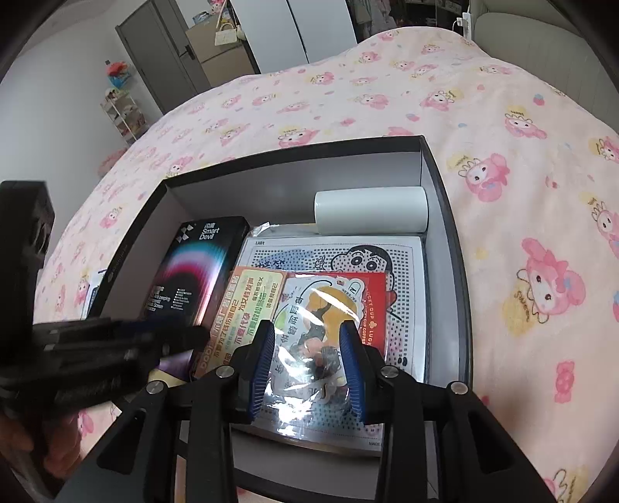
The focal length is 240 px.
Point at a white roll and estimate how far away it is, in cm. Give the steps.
Location: (371, 211)
Endpoints: (370, 187), (371, 235)
Span in pixels = sqrt((371 - 370)**2 + (235 - 187)**2) = 48 px
True span ~ 4.2 cm
Depth = focal length * true span / span in pixels = 240 * 4.2 / 48 = 21.0 cm
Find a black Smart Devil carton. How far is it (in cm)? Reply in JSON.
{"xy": [193, 266], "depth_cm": 23.9}
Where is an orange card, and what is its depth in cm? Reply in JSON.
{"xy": [252, 301], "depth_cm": 19.9}
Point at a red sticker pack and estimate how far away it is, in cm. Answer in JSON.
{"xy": [332, 306], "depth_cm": 17.6}
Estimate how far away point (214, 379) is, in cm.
7.1
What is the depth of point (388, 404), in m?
0.07
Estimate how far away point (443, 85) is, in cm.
33.0
